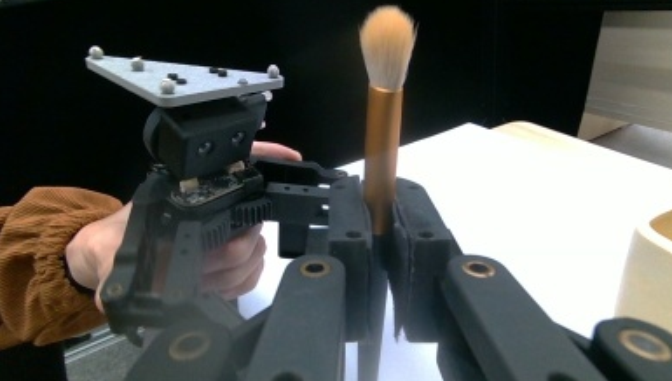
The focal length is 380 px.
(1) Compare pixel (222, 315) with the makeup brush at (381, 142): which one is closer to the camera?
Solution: The makeup brush at (381, 142) is closest.
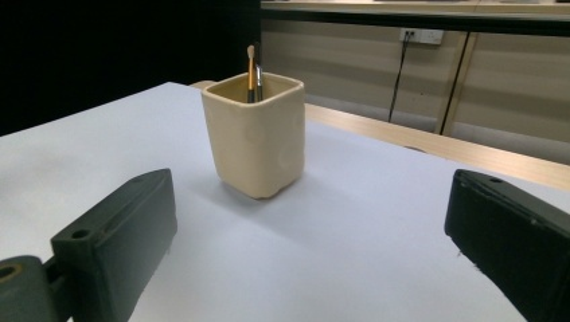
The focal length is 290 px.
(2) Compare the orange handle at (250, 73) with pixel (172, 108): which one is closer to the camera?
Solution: The orange handle at (250, 73) is closest.
